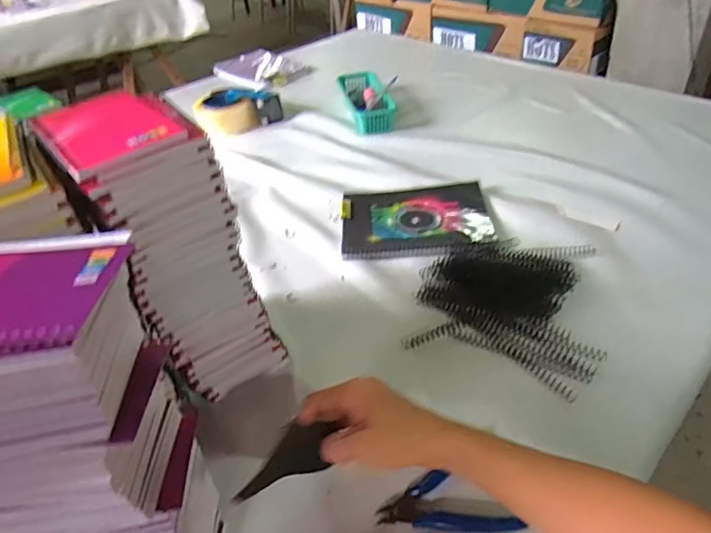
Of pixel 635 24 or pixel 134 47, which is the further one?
pixel 134 47

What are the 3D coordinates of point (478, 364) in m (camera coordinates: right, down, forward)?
(0.130, 0.103, 0.519)

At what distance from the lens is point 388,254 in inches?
26.21

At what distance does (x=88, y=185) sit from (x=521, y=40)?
5.132 ft

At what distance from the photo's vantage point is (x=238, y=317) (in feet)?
1.61

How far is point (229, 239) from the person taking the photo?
0.44 metres

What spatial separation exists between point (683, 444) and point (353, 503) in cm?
109.8

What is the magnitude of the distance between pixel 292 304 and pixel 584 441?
0.36 meters

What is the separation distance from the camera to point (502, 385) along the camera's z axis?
19.42 inches

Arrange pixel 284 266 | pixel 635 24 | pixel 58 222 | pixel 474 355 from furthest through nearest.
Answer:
pixel 635 24
pixel 284 266
pixel 474 355
pixel 58 222

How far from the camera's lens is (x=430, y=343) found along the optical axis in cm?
54.8

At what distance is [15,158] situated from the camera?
372mm

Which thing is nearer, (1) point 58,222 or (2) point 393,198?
(1) point 58,222

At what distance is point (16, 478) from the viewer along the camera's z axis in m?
0.29

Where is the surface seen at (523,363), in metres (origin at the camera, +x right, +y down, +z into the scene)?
(0.175, 0.101, 0.510)

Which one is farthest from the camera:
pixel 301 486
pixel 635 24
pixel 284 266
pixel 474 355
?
pixel 635 24

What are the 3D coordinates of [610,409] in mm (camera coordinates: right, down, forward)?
(243, 137, 460)

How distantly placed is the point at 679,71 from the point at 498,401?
124.8 centimetres

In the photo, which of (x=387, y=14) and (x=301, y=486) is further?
(x=387, y=14)

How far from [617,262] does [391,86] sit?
56.1 centimetres

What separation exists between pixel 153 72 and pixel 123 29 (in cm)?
22.6

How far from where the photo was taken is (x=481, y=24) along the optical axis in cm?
166.2

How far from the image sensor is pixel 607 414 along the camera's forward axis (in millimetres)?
457
